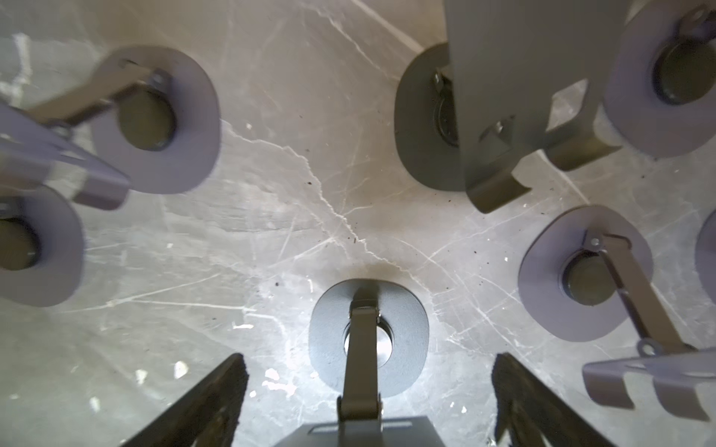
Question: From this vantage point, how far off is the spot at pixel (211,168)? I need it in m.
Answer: 0.163

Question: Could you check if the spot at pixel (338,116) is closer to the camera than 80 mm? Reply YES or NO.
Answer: NO

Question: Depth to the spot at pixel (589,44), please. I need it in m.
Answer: 0.081

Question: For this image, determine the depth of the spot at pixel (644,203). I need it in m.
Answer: 0.161

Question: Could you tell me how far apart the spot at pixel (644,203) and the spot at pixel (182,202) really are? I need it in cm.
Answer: 30.0

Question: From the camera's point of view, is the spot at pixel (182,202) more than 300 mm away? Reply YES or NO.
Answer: NO

